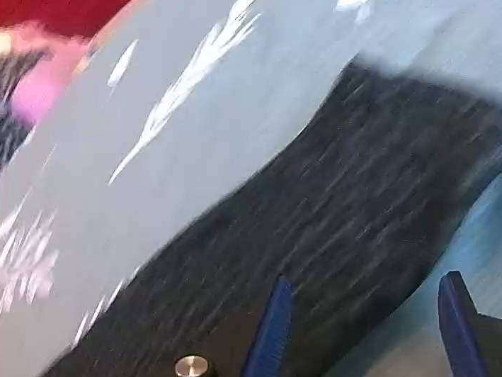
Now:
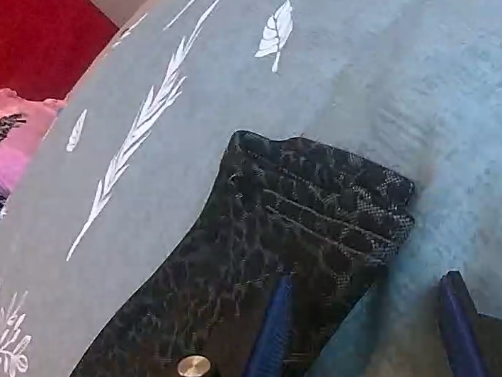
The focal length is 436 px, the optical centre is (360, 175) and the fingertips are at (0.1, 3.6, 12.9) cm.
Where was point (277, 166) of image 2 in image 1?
[382, 100]
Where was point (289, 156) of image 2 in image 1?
[398, 89]
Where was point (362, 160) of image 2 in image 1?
[479, 92]
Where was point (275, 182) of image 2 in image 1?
[373, 118]
